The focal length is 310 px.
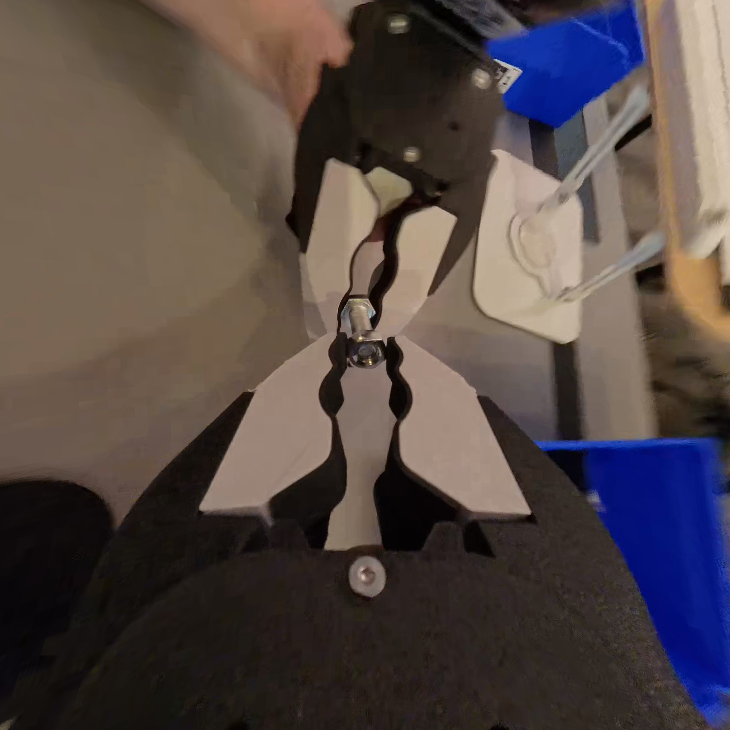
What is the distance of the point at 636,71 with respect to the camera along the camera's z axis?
4.773 ft

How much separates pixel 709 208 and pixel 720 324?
0.072 m

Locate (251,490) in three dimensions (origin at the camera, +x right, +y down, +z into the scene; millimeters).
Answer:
(-24, 27, 65)

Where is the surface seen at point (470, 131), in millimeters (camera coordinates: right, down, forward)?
(47, -104, 137)

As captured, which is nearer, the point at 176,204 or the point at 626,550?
the point at 176,204

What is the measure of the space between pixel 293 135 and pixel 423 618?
0.362 metres

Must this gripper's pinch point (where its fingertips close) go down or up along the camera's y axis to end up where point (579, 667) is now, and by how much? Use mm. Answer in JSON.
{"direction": "down", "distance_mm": 51}

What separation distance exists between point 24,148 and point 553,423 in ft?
1.744

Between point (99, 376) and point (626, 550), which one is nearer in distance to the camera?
point (99, 376)

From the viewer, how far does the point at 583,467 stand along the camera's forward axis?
26.4cm

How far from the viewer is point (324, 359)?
108 millimetres

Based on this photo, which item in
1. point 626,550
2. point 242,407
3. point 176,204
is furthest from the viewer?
point 626,550

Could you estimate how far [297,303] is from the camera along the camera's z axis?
0.270m

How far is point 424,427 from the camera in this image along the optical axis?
81mm

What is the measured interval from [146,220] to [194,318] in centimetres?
8.4

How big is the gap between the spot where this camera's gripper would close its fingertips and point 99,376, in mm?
197

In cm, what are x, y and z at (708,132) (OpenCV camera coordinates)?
(22.1, -14.9, 19.7)

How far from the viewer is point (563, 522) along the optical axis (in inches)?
2.39

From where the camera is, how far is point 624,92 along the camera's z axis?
1.573 metres

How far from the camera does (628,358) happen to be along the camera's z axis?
42.8 cm

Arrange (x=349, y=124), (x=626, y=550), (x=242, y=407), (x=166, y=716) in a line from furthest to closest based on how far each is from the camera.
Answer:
(x=626, y=550) → (x=349, y=124) → (x=242, y=407) → (x=166, y=716)

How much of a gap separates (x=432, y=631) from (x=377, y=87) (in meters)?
0.169

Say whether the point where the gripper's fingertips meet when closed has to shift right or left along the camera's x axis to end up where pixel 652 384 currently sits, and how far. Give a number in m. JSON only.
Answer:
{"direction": "right", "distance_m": 1.524}

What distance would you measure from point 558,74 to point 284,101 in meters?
0.374

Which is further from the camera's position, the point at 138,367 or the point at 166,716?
the point at 138,367

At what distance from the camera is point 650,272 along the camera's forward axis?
157.8cm

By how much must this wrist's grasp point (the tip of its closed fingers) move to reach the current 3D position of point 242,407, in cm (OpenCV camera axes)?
(-3.6, 2.3, -5.6)
